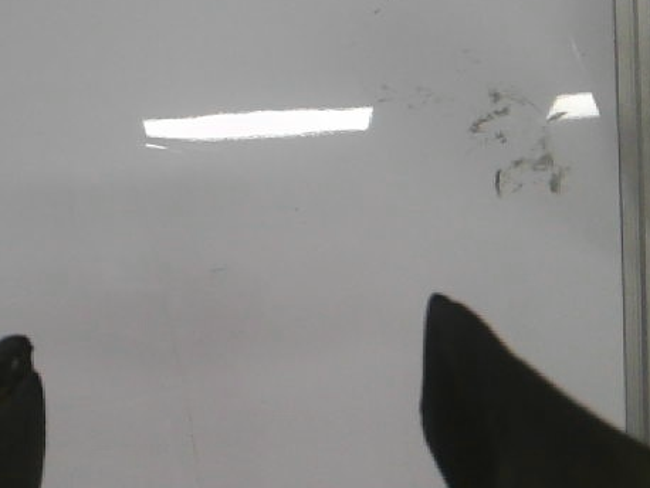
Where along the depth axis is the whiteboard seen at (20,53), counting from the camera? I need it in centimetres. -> 38.2
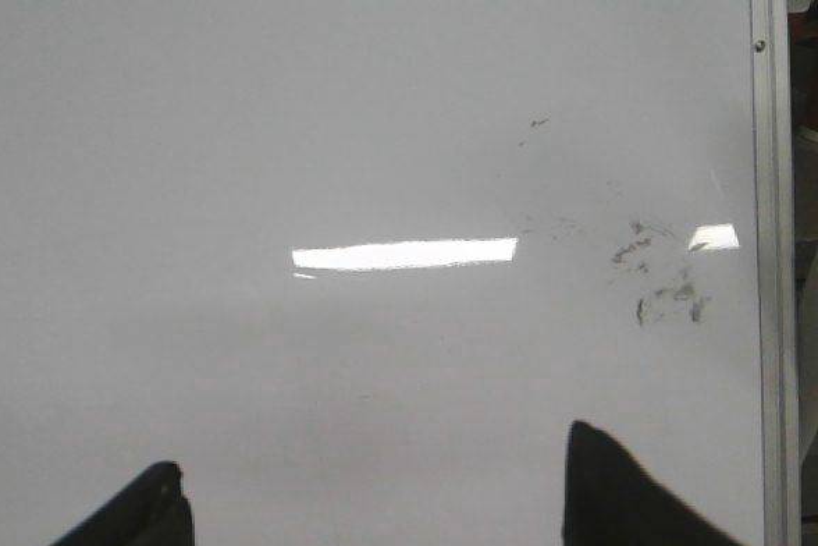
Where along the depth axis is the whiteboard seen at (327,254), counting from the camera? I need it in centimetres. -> 38.7
